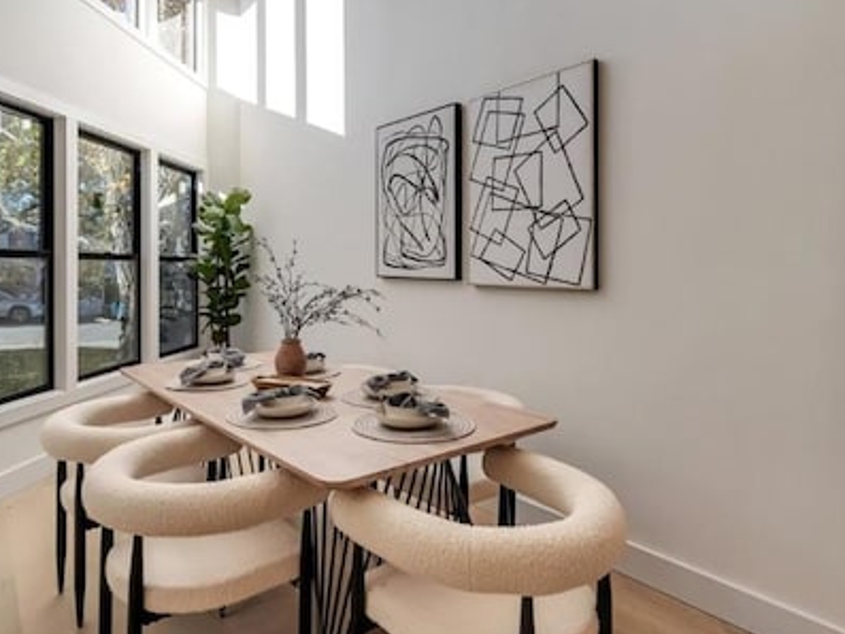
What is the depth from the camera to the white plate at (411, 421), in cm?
167.9
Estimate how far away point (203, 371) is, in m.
2.314
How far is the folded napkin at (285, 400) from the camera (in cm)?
184.3
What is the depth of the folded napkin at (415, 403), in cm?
171.9
